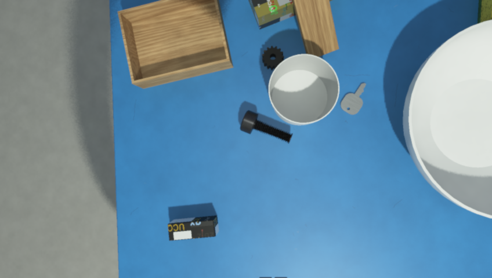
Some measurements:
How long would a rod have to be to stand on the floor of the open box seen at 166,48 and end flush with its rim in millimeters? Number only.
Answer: 35
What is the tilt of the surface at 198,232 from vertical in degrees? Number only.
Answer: 90
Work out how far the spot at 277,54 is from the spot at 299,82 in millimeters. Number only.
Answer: 50
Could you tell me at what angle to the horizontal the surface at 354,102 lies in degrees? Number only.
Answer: 0
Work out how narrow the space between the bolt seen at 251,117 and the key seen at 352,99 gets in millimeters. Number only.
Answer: 77
